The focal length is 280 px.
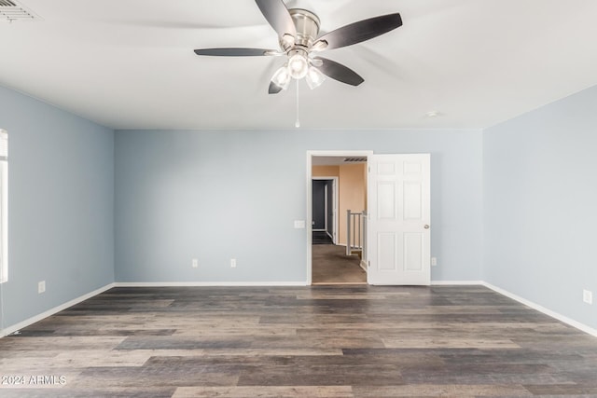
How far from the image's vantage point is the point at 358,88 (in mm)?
2824

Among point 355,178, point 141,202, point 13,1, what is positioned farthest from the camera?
point 355,178

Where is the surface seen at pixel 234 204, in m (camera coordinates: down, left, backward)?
(0.09, 1.02, -4.48)

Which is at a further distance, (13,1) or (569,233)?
(569,233)

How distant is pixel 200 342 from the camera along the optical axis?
8.77ft

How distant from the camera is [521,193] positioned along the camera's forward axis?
3.71 metres

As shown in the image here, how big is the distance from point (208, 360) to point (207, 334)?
48cm

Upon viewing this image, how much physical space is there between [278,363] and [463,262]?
352 centimetres

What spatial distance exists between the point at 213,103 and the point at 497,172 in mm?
4068

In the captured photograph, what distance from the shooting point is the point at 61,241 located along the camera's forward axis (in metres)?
3.47

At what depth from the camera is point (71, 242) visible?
3.63 meters

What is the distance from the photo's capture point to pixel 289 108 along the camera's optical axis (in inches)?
137

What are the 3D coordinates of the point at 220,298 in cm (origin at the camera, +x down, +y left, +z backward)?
(137, 107, -386)

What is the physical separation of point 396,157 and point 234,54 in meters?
3.26

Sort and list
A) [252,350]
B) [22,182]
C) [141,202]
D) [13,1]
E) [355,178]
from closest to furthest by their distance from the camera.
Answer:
[13,1]
[252,350]
[22,182]
[141,202]
[355,178]

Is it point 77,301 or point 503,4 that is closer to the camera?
point 503,4

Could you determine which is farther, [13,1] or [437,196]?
[437,196]

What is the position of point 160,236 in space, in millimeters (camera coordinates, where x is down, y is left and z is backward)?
(588, 2170, -4445)

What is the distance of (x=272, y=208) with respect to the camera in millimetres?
4492

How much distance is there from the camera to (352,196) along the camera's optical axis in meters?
8.84

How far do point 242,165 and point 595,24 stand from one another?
154 inches

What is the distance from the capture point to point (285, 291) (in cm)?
416

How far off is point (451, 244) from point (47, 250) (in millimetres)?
5497
